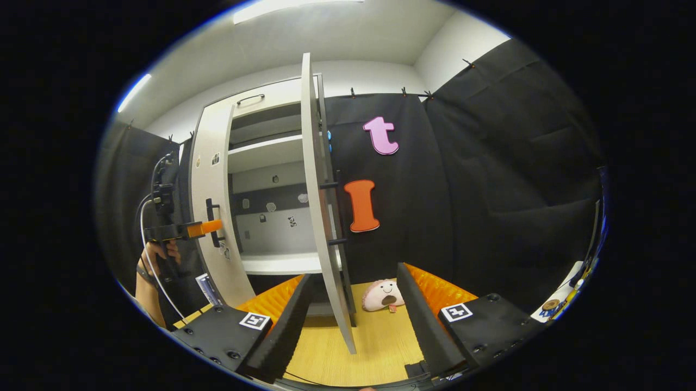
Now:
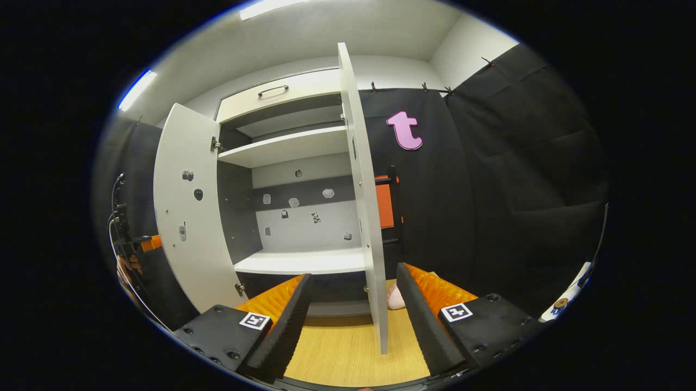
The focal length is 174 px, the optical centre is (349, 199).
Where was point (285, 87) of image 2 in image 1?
[261, 95]
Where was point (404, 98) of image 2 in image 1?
[382, 103]
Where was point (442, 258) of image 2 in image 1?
[422, 259]
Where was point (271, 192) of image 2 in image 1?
[249, 197]
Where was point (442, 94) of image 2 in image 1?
[422, 98]
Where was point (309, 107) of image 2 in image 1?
[283, 115]
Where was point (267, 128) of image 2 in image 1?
[246, 135]
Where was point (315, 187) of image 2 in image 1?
[291, 192]
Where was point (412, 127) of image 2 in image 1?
[388, 132]
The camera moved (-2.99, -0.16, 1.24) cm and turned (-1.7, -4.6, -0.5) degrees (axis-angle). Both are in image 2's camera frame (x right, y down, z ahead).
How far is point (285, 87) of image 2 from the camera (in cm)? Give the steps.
Match in image 1: (261, 95)
Lens distortion: too large to triangulate
Depth ≈ 24.8 cm
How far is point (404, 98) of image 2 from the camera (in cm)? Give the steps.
Match in image 1: (382, 103)
Lens distortion: too large to triangulate
Depth ≈ 51.2 cm
